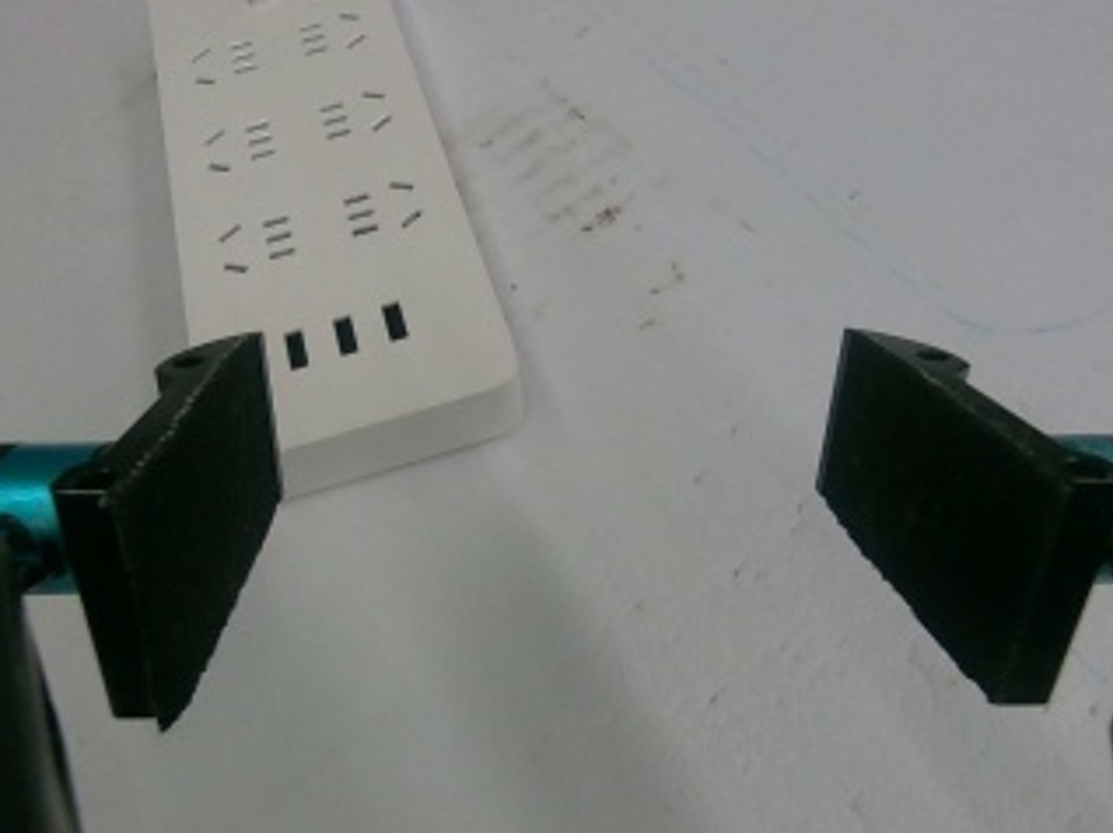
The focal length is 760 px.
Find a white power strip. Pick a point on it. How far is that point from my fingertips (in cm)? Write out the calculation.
Where the fingertips would meet: at (549, 463), depth: about 11.2 cm
White power strip: at (334, 264), depth: about 21.9 cm
Ahead = object depth - fingertip depth = 21.9 - 11.2 = 10.7 cm
Right of the fingertips: about -5.3 cm
Down from the fingertips: about -5.1 cm
Distance = sqrt(ahead^2 + right^2 + down^2) = sqrt(10.7^2 + (-5.3)^2 + (-5.1)^2) = 13.0 cm
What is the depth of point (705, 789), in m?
0.178
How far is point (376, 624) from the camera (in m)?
0.201
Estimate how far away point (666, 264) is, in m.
0.247
